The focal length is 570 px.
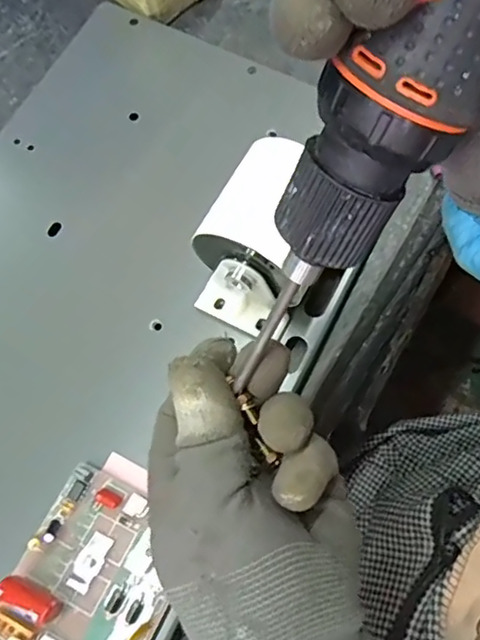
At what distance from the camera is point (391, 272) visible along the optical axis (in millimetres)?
338

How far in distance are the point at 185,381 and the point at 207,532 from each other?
5.5 cm

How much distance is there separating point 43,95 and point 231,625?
33.7cm

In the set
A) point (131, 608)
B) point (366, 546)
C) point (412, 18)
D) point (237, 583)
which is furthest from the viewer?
point (366, 546)

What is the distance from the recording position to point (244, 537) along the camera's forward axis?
206mm

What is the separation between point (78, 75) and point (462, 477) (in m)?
0.38

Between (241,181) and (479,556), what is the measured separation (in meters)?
0.21

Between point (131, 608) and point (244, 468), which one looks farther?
point (131, 608)

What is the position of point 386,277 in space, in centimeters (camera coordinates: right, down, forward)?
(9.0, -2.6, 33.8)

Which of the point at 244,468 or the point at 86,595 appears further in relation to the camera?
the point at 86,595

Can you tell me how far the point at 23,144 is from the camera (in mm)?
374

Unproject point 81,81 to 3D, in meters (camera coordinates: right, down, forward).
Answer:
(-0.102, -0.158, 0.388)

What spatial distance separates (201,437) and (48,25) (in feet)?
1.14

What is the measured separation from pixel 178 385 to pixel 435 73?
0.478 feet

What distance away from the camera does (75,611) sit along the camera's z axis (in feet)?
0.91

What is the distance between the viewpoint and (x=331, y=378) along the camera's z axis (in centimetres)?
32.3

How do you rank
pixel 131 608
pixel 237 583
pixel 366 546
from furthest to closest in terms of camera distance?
pixel 366 546, pixel 131 608, pixel 237 583

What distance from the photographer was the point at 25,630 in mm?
273

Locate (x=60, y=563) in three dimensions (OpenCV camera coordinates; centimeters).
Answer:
(-8.3, 11.5, 28.6)

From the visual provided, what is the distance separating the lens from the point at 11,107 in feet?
1.32

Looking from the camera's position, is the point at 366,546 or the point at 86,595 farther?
the point at 366,546

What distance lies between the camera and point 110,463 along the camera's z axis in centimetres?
30.3

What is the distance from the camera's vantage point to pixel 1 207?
0.37m
